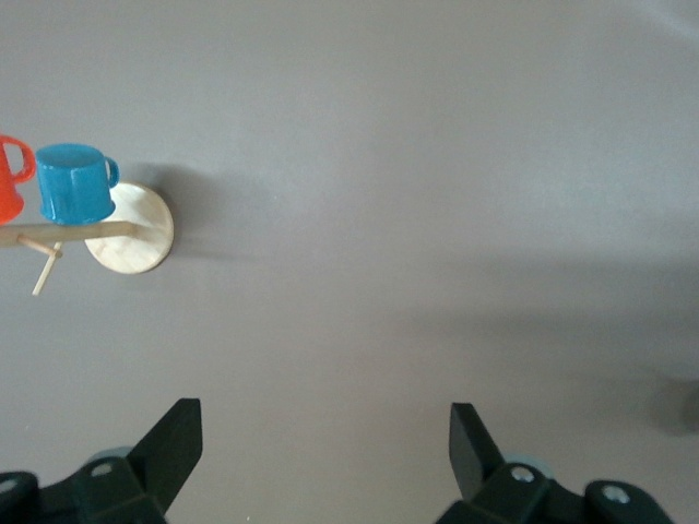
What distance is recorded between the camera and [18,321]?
63.3 cm

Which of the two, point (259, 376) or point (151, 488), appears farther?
point (259, 376)

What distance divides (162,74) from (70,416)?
20.94 inches

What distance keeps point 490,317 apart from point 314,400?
0.287m

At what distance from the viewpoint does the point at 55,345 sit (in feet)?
2.087

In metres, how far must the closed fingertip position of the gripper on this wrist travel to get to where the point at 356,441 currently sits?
0.515

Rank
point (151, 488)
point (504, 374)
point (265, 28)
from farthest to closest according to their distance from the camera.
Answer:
1. point (504, 374)
2. point (265, 28)
3. point (151, 488)

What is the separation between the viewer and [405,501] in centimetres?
64.8

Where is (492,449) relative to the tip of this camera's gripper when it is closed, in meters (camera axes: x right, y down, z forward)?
(0.050, -0.010, -0.044)

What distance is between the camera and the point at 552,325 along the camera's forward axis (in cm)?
60.4

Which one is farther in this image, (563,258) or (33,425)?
(33,425)

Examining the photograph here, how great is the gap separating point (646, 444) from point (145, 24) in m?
0.932

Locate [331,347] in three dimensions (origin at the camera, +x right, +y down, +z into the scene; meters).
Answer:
(-0.031, 0.118, 0.620)

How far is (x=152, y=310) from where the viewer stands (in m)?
0.623

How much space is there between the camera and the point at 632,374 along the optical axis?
0.609m

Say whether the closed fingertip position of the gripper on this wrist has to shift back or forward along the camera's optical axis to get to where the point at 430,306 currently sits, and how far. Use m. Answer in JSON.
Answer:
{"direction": "forward", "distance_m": 0.442}

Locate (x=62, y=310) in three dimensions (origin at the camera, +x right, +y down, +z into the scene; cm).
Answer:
(-43.5, 6.6, 62.8)

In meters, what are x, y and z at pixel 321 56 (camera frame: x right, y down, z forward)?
(-0.042, -0.284, 0.568)

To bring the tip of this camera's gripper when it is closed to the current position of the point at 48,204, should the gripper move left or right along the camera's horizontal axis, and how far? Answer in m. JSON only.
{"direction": "left", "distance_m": 0.316}

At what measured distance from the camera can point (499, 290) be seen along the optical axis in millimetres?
600

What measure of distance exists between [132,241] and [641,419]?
2.567ft

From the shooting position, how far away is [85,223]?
0.472m

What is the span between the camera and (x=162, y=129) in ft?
1.931

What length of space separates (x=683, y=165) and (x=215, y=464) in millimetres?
800

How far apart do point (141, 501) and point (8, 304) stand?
2.335 ft

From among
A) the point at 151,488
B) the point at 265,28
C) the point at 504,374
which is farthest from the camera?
the point at 504,374
